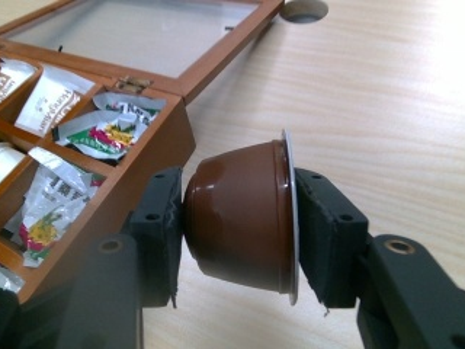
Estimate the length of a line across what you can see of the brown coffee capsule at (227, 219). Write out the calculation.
Physical span ≈ 3.1 cm
Endpoints: (185, 220), (292, 218)
Span in pixels = √((292 − 185)² + (220 − 218)²) = 107 px
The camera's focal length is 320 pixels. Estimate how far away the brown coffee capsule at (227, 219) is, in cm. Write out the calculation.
Depth = focal length × physical span / span in pixels = 320 × 3.1 / 107 = 9.3 cm
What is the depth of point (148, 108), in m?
0.212
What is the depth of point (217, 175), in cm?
9.5
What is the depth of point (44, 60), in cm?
26.3
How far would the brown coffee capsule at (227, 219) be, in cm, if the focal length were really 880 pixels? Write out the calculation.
Depth = focal length × physical span / span in pixels = 880 × 3.1 / 107 = 25.5 cm
